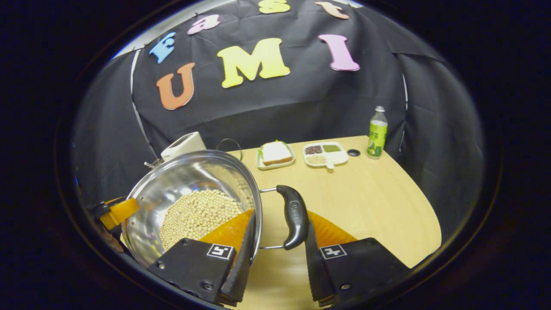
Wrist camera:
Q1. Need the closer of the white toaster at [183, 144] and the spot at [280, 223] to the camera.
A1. The spot at [280, 223]

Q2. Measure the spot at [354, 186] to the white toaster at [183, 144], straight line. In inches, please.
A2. 24.2 inches

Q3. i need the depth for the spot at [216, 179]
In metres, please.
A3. 0.236 metres

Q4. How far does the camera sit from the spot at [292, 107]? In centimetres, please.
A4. 64.3 centimetres

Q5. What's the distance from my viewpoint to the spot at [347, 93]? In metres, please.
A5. 0.565 metres

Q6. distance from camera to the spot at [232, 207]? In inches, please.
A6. 8.1 inches

